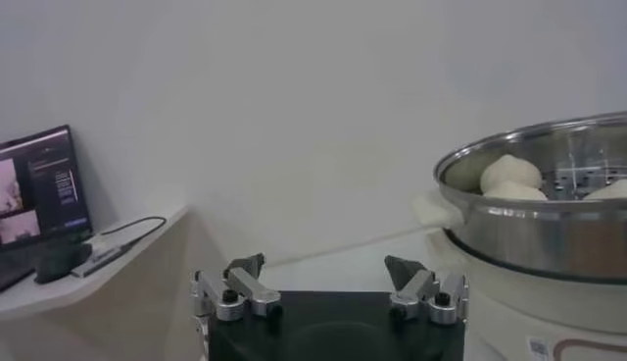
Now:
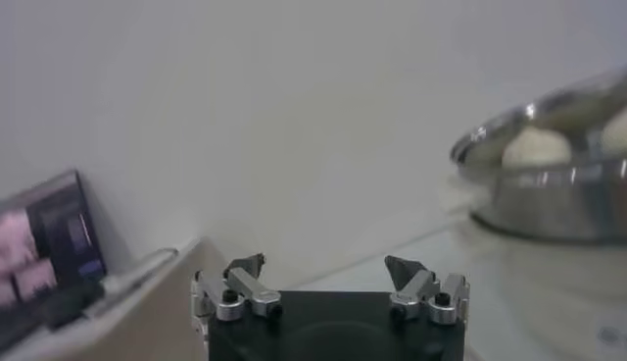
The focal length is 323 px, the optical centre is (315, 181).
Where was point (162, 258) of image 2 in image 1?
[150, 226]
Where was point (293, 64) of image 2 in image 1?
[299, 52]
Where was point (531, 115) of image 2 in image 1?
[513, 142]
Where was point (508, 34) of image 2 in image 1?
[508, 57]
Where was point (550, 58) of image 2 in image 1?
[541, 86]
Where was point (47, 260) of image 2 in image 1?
[32, 210]
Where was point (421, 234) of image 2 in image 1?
[397, 232]
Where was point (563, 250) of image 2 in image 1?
[515, 274]
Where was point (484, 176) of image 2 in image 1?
[460, 199]
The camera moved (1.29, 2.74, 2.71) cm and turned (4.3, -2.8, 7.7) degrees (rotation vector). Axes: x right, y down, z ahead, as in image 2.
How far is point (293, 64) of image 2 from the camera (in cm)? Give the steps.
Same point in image 1: (299, 52)
Lens distortion: small
Corrected for the turn = (299, 52) rotated by (-4.3, 2.8, -7.7) degrees = (300, 82)
Parallax in y = 82 - 64 = 18 px
Pixels from centre = 82 - 181 = -99 px
Depth = (focal length * move down - pixels from centre * move ahead) / parallax = (323 * 2.74 - (-99) * 2.71) / 18 = (885.02 - (-268.29)) / 18 = 1153.31 / 18 = 64.1 cm
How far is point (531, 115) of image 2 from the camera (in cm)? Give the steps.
Same point in image 1: (513, 142)
Lens distortion: small
Corrected for the turn = (513, 142) rotated by (-4.3, 2.8, -7.7) degrees = (528, 138)
Parallax in y = 138 - 115 = 23 px
Pixels from centre = 138 - 181 = -43 px
Depth = (focal length * move down - pixels from centre * move ahead) / parallax = (323 * 2.74 - (-43) * 2.71) / 23 = (885.02 - (-116.53)) / 23 = 1001.55 / 23 = 43.5 cm
